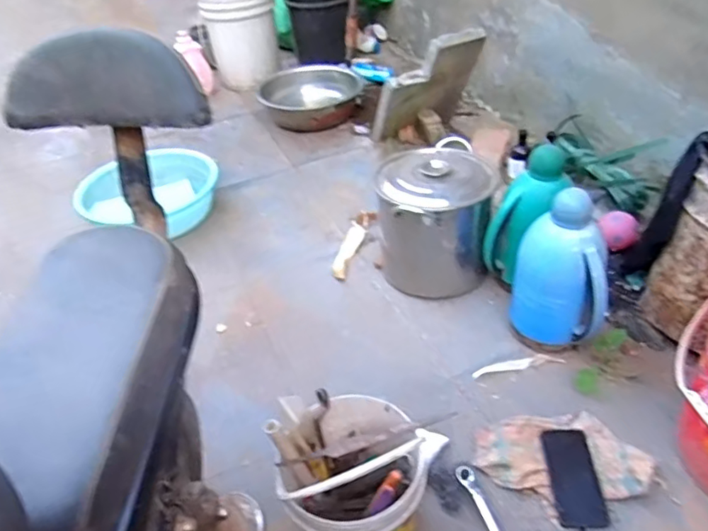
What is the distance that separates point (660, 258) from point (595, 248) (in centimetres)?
26.0

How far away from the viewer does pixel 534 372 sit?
1123 mm

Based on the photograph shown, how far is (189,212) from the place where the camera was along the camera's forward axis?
1653mm

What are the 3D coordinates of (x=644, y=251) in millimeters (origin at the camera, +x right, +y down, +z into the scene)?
(764, -36, 1468)

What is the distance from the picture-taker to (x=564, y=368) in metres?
1.13

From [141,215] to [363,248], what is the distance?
928 mm

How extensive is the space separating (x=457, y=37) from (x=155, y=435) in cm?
164.3

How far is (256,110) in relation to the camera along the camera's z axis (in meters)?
2.27

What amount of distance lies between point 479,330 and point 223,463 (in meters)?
0.61

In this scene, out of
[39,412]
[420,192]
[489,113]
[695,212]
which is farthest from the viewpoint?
[489,113]

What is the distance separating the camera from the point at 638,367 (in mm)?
1125

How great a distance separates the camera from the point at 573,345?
114.6 cm

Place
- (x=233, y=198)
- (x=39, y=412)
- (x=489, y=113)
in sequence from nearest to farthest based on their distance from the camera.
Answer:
1. (x=39, y=412)
2. (x=233, y=198)
3. (x=489, y=113)

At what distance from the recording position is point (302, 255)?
1.55 m

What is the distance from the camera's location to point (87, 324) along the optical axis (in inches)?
19.84

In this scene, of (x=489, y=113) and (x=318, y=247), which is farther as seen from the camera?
(x=489, y=113)

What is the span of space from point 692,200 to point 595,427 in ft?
1.56

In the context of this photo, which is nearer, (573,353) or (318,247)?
(573,353)

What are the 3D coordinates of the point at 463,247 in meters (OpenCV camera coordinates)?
(0.252, -0.042, 1.289)

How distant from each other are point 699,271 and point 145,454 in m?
1.05

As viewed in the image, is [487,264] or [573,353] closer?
[573,353]

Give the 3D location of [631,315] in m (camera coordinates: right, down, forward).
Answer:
(0.619, 0.112, 1.247)

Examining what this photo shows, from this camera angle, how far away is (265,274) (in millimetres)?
1501
